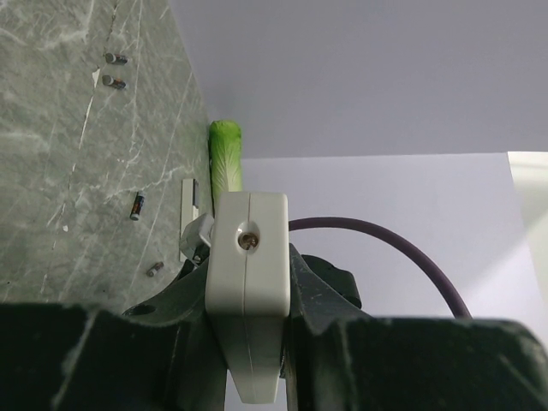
Depth estimate for the surface at (145,95), please. No need to be exact. approx. 47cm
Give me the depth of the surface at (217,172). No need to be exact. approx. 85cm
Depth reading at the surface at (520,63)? No need to be exact. approx. 73cm
Depth to the surface at (265,298), please. No need to be exact. approx. 8cm
Find the depth of the surface at (208,163). No need to be exact. approx. 85cm
What is the Euclidean distance between the surface at (208,163) and the surface at (145,95)? No need to be exact. approx. 39cm
Checking: how far is the surface at (211,187) from my camera right now? No need to be exact. approx. 87cm
Determine whether the surface at (33,209) is located at a distance greater than 53cm from the camera. no
